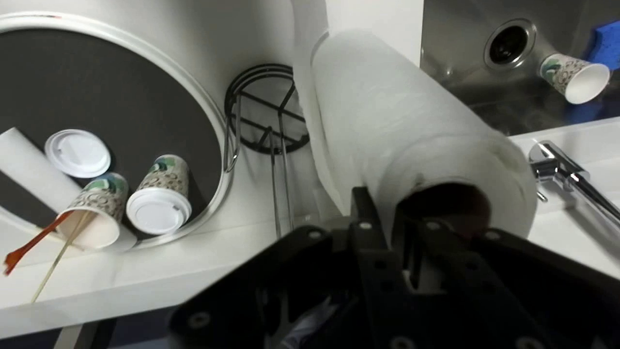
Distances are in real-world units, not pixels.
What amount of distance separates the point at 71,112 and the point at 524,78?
976 millimetres

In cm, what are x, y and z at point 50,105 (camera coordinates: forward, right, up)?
(54.3, -40.0, 10.7)

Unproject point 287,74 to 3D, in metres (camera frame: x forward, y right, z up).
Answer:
(0.561, -0.039, 0.161)

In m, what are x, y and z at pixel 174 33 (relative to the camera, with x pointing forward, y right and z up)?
(0.521, -0.202, 0.210)

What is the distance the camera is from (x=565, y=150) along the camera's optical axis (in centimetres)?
77.4

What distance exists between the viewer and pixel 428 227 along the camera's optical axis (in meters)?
0.127

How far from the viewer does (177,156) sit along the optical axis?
628 millimetres

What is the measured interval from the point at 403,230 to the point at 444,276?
4.1 cm

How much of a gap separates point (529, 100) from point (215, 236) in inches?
33.77

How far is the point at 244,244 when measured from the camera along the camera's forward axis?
0.744 metres

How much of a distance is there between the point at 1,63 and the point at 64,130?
11.6cm

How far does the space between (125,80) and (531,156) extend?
30.40 inches

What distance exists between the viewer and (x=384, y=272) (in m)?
0.095

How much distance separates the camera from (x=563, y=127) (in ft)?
2.490

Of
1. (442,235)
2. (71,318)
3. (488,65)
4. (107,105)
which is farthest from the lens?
(488,65)

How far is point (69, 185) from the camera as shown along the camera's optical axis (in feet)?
2.009

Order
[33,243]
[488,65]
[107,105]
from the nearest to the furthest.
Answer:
[33,243] → [107,105] → [488,65]

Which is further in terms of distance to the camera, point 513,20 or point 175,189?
point 513,20

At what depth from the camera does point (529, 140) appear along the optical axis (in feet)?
2.474

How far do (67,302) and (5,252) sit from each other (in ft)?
0.555

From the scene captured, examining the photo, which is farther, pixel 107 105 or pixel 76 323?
pixel 76 323

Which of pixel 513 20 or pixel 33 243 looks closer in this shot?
pixel 33 243

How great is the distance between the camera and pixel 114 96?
54.8 centimetres
